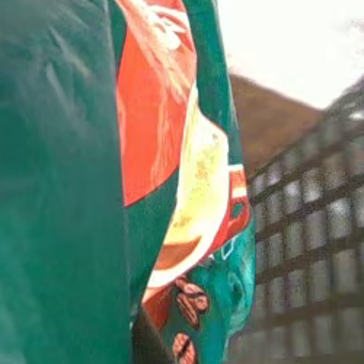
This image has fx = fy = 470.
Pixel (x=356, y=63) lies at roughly 22.9 in from the camera.
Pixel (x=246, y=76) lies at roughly 23.6 in from the camera.
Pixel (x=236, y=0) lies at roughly 19.9 in from the camera.
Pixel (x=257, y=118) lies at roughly 22.8 in from the camera.
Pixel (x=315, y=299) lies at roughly 13.3 in from the camera.
